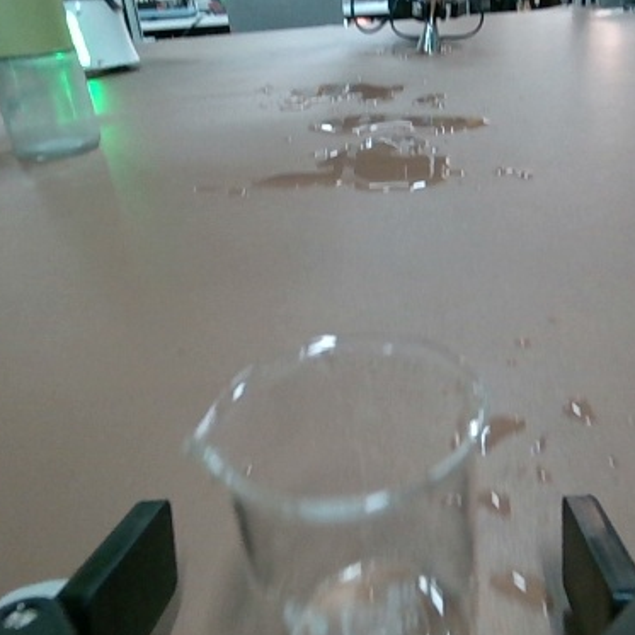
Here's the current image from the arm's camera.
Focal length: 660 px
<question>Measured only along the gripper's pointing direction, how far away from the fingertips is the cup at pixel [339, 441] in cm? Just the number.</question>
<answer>3.8</answer>
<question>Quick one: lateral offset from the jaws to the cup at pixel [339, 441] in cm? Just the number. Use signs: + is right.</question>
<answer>-1.2</answer>
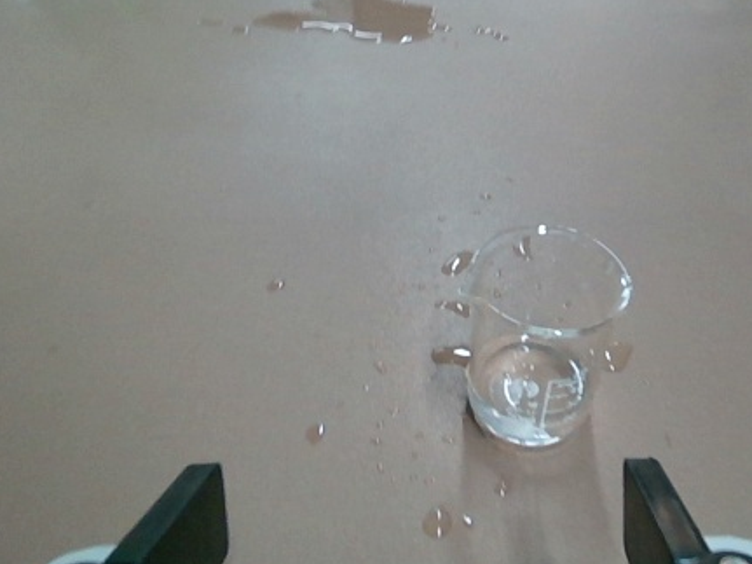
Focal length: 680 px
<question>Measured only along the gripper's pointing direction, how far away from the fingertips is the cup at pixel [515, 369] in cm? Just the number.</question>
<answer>7.9</answer>
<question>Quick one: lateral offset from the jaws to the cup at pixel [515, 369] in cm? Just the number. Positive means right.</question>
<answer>2.7</answer>
